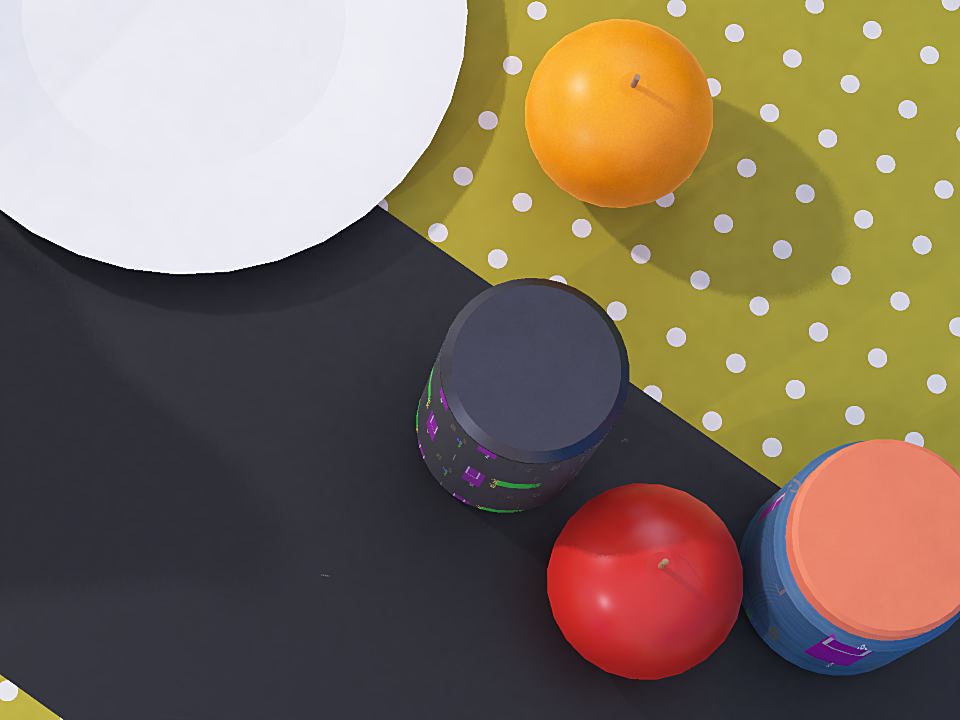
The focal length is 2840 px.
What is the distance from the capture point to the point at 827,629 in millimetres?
1114

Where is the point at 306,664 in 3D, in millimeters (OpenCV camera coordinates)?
(-71, 125, 1168)

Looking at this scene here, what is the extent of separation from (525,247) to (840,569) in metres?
0.214

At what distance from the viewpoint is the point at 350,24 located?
1.231 meters

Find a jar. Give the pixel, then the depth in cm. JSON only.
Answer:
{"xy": [856, 558], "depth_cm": 110.3}

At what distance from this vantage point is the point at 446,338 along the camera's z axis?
1.097 metres

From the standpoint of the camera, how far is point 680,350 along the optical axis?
121.8 centimetres

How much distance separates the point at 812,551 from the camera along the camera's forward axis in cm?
110.2

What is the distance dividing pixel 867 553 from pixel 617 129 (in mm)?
203

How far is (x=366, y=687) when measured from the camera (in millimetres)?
1168

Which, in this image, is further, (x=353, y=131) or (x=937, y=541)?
(x=353, y=131)

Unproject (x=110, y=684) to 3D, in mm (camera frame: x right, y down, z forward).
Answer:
(-151, 132, 1157)

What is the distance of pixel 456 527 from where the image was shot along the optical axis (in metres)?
1.188

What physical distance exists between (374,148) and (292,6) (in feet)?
0.250

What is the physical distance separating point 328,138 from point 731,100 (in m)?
0.180

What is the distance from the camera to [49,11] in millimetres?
1218

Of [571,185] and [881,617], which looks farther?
[571,185]
